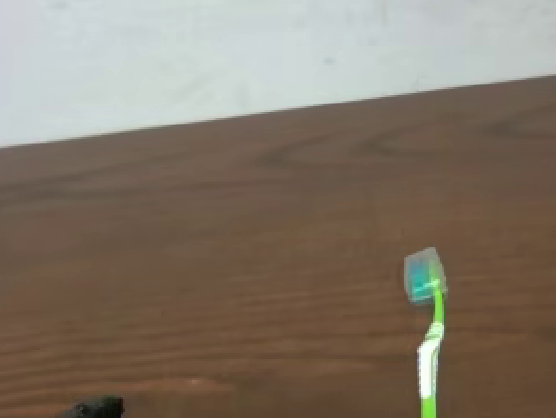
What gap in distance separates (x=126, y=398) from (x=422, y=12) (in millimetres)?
415

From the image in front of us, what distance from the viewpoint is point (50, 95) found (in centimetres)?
63.1

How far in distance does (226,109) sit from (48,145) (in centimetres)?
17.2

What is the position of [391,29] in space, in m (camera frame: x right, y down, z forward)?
(0.108, -0.170, 0.574)

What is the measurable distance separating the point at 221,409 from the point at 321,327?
7.1cm

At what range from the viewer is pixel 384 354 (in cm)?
32.7

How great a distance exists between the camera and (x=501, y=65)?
58.8cm

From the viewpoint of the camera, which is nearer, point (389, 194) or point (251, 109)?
point (389, 194)

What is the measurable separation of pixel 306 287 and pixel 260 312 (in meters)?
0.032

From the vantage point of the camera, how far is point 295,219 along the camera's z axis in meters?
0.457

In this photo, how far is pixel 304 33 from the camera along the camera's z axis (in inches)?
22.90

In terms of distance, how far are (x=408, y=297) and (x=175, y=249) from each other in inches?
6.93

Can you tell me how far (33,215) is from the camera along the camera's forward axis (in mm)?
534

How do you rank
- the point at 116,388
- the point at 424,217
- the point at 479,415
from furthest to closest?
the point at 424,217, the point at 116,388, the point at 479,415

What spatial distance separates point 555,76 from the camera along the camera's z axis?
0.581 m

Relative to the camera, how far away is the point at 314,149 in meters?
0.542

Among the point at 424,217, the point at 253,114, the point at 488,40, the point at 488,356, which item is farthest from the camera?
the point at 253,114

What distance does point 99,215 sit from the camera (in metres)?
0.515

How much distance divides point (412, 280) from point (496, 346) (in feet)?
0.212

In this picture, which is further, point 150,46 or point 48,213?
point 150,46

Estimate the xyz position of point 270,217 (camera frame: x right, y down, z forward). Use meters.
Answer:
(-0.003, 0.006, 0.464)

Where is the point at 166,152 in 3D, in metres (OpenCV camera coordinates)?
(-0.097, -0.051, 0.590)
